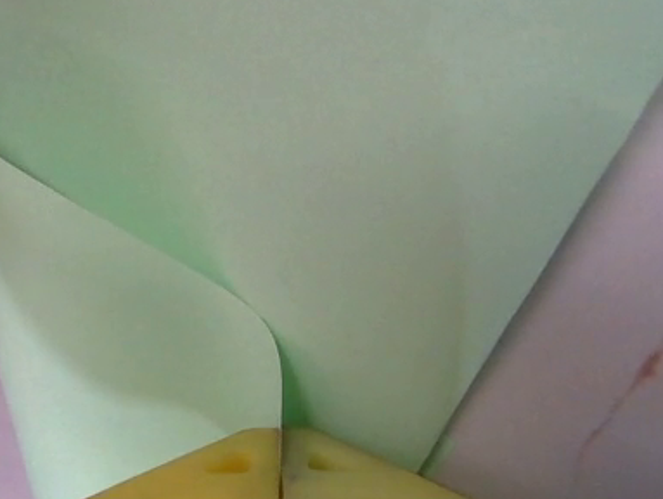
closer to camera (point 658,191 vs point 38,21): Point 658,191
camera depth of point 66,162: 10.7 centimeters
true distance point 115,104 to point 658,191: 7.4 centimeters
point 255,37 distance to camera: 8.7 centimeters
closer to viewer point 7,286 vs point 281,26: Point 281,26
